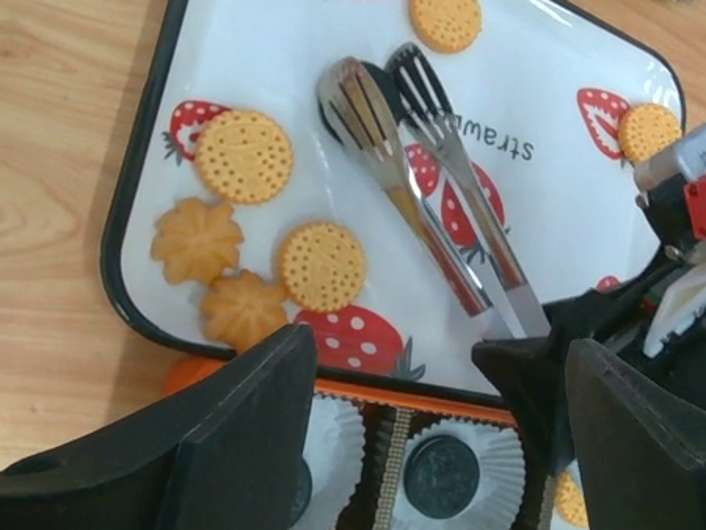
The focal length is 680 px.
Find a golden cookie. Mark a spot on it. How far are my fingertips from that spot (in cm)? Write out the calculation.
Where the fingertips would meet: pixel (433, 344), depth ≈ 14.9 cm
Golden cookie: pixel (196, 243), depth ≈ 32.7 cm
Forward = object depth − fingertip depth = 32.7 − 14.9 = 17.8 cm
Right of the fingertips ≈ -11.5 cm
Down from the fingertips ≈ -2.6 cm
Straight-line distance = √(forward² + right² + down²) = √(17.8² + (-11.5)² + (-2.6)²) = 21.4 cm
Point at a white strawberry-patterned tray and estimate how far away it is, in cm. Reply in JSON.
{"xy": [548, 79], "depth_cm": 45.0}
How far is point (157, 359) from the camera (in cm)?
32.4
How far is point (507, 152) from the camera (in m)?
0.432
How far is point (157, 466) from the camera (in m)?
0.073
